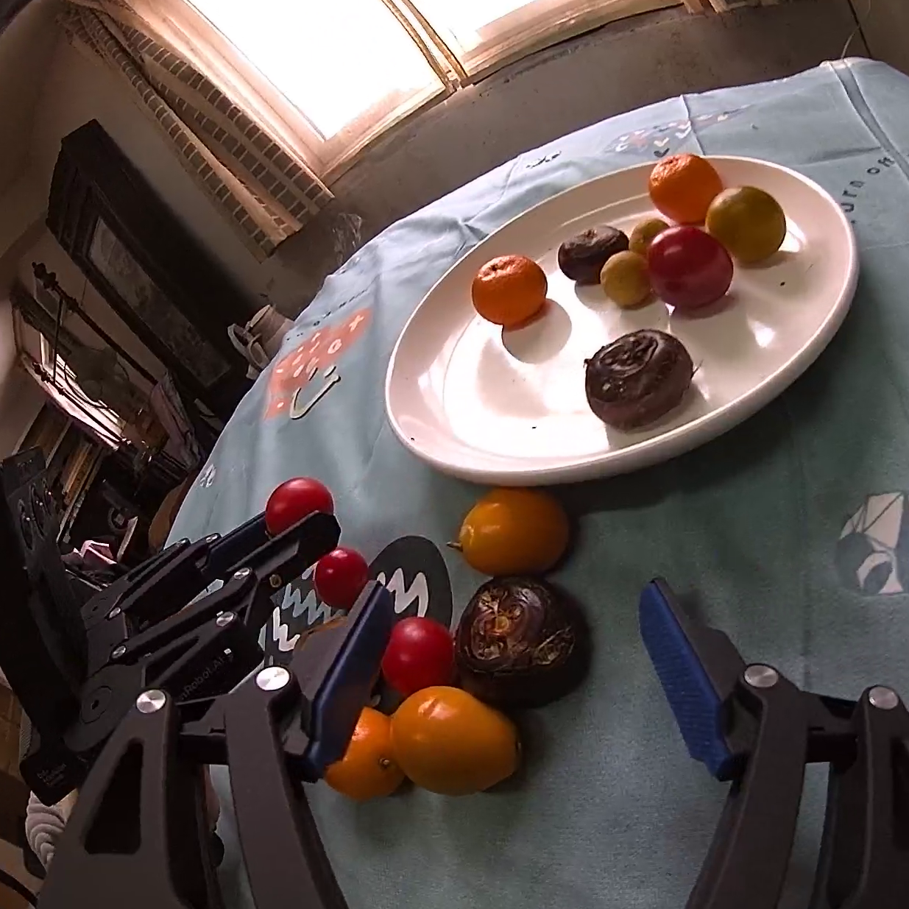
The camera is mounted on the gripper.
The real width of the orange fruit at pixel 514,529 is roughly four centimetres.
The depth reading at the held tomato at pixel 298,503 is seventeen centimetres.
